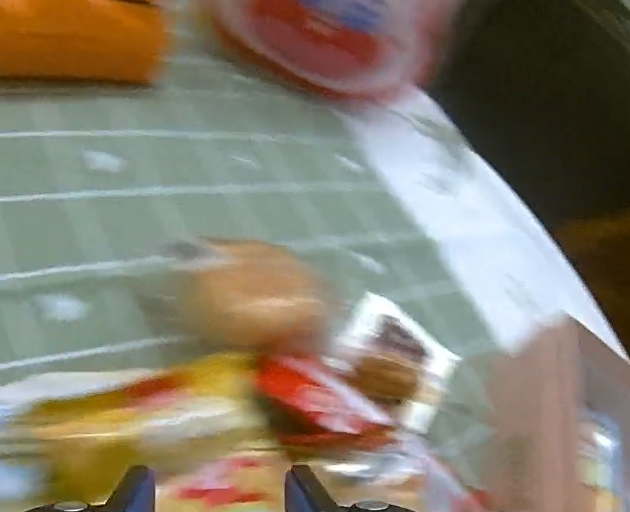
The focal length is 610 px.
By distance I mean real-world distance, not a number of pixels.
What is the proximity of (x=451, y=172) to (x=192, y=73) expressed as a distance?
24.7 centimetres

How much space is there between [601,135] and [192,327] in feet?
6.691

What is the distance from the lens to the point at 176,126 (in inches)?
15.40

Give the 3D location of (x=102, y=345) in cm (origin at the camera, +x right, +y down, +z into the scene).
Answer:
(-9.2, 3.8, 25.6)

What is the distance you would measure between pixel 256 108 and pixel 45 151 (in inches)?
7.18

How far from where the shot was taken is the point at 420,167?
0.530 meters

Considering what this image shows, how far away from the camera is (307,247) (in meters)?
0.376

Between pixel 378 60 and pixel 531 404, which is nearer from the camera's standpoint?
pixel 531 404

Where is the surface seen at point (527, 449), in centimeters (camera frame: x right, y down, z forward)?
(11.9, 10.1, 31.2)

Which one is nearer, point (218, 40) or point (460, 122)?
point (218, 40)

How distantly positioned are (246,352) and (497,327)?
23.3 centimetres

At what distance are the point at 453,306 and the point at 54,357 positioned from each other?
27.1cm

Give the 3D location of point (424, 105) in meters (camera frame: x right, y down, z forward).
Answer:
(0.114, -0.154, 0.611)

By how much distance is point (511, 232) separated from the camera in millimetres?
531

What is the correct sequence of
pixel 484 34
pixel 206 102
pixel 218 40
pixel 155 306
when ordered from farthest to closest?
pixel 484 34, pixel 218 40, pixel 206 102, pixel 155 306

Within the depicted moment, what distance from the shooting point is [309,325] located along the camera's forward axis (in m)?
0.288

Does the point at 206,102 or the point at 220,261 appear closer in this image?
the point at 220,261

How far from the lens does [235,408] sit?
0.697ft

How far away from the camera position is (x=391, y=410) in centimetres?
30.9

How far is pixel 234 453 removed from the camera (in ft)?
0.659

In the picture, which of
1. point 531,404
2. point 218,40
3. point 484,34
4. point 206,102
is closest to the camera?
point 531,404

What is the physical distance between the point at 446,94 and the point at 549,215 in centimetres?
66.4

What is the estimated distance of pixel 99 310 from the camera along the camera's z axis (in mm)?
268
